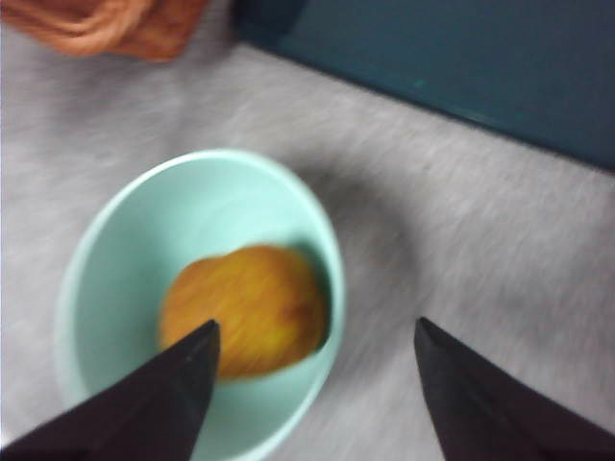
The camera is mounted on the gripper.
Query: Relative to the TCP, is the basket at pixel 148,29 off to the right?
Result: No
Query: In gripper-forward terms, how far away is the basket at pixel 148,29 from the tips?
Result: 15.0 cm
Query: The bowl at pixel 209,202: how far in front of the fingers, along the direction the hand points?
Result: 9.8 cm
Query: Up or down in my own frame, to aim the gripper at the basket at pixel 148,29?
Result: Up
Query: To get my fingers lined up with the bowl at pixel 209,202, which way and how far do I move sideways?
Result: Left by 5.2 cm
